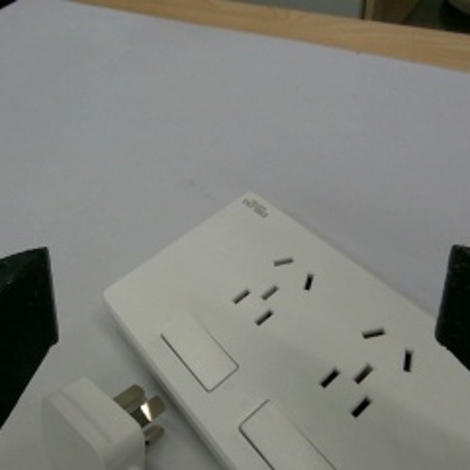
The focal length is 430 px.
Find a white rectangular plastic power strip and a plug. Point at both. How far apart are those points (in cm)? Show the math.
White rectangular plastic power strip: pixel (306, 371), depth ≈ 14.2 cm
Plug: pixel (100, 433), depth ≈ 12.7 cm
Difference in the image plane ≈ 6.6 cm
Depth difference = 14.2 - 12.7 = 1.5 cm
Straight-line distance = sqrt(difference in the image plane^2 + depth difference^2) = sqrt(6.6^2 + 1.5^2) = 6.8 cm
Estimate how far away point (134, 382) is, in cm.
17.3
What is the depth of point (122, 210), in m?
0.240
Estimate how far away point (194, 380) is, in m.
0.145
